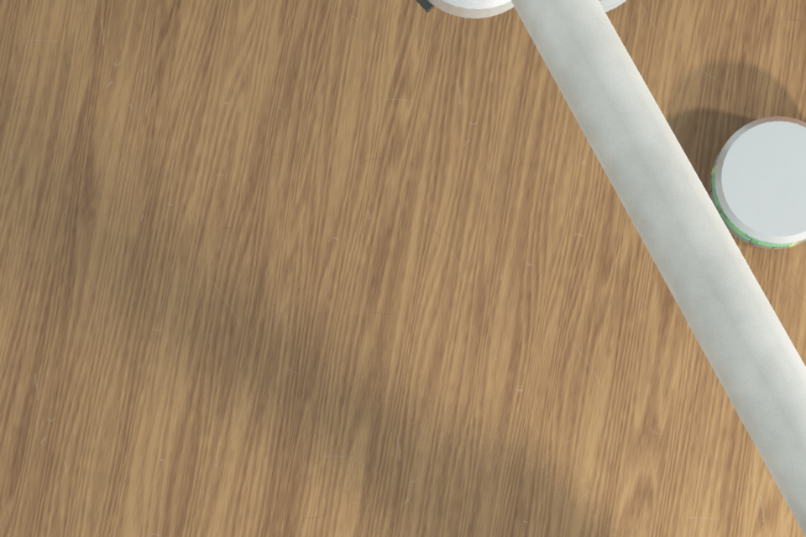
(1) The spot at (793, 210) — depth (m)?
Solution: 1.74
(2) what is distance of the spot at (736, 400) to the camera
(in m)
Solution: 1.28
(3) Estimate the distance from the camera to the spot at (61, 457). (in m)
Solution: 1.75
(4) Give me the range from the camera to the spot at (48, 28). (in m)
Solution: 1.79
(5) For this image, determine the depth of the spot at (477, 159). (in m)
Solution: 1.78
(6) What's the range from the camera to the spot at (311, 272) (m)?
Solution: 1.77
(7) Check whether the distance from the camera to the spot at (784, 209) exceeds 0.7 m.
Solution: Yes.
